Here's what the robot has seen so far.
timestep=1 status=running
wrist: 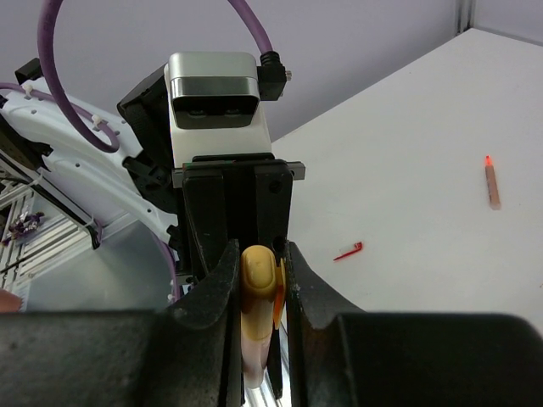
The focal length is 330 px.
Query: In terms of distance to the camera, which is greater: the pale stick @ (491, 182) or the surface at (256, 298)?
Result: The pale stick @ (491, 182)
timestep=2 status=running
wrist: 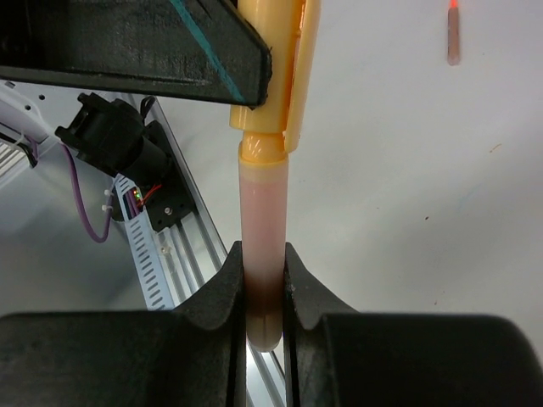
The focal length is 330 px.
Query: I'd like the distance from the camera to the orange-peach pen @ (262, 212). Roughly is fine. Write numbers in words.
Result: Ninety-two millimetres
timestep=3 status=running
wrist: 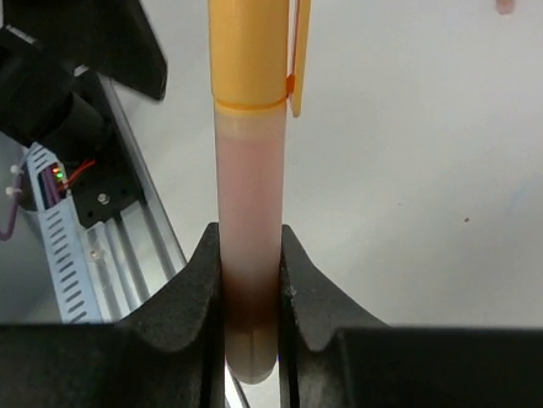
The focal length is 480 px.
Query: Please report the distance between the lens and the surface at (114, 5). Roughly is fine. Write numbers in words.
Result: One hundred twenty-eight millimetres
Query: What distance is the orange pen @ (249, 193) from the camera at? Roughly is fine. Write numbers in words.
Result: Ninety-three millimetres
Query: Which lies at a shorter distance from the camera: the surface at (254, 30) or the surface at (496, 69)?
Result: The surface at (254, 30)
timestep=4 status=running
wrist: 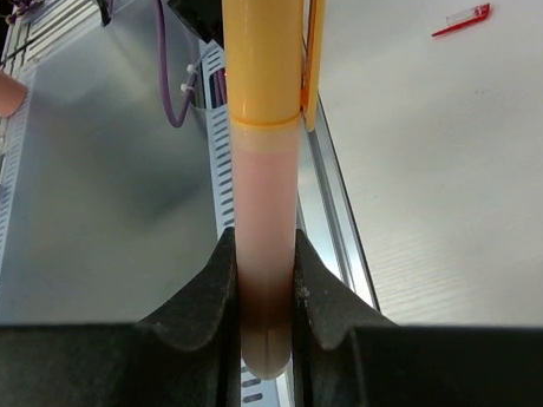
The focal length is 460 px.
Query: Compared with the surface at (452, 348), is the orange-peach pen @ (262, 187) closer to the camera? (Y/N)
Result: N
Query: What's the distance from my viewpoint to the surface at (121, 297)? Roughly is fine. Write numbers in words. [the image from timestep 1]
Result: Six hundred eleven millimetres
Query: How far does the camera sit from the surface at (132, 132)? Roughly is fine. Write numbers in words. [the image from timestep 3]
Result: Five hundred four millimetres
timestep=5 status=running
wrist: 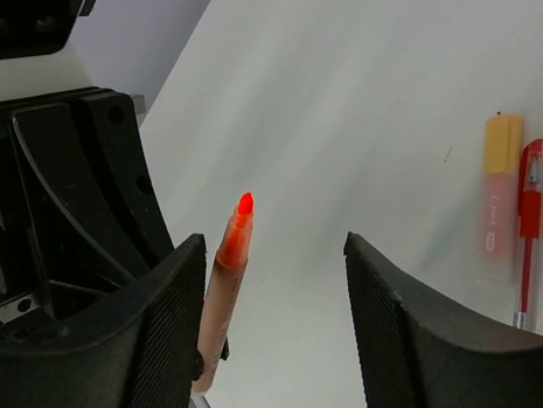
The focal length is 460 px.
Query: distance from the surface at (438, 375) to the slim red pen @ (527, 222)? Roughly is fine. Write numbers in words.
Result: Two hundred fifty-seven millimetres
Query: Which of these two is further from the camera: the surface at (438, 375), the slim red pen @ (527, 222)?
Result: The slim red pen @ (527, 222)
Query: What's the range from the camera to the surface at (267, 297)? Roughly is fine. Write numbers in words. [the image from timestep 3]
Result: One hundred nine millimetres
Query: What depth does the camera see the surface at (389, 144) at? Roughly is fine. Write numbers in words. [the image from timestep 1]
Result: Six hundred twenty-two millimetres
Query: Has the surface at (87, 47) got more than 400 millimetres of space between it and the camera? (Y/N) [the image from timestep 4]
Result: Y
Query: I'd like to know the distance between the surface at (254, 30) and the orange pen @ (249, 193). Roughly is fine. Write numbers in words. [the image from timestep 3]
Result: Thirty-one millimetres
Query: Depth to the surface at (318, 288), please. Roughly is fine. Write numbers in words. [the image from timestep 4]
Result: Ninety-seven millimetres
